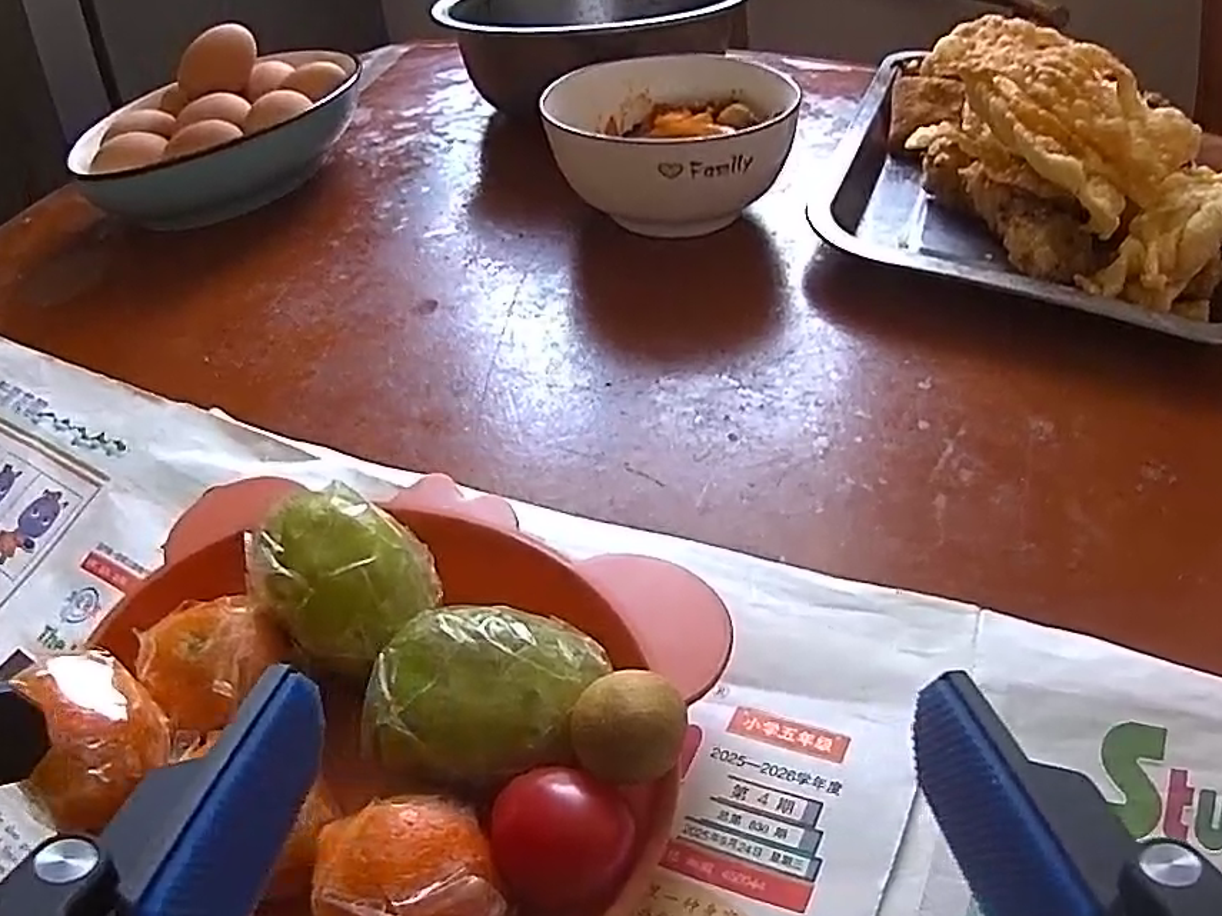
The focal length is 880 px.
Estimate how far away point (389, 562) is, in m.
0.204
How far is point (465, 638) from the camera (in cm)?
18.0
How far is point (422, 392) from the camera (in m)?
0.314
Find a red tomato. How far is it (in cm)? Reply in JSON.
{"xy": [566, 830], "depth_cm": 15.5}
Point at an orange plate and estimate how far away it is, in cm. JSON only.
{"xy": [653, 618], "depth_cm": 20.2}
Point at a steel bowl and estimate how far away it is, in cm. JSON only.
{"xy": [558, 30], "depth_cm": 40.6}
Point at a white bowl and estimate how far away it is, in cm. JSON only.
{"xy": [653, 185], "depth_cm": 34.2}
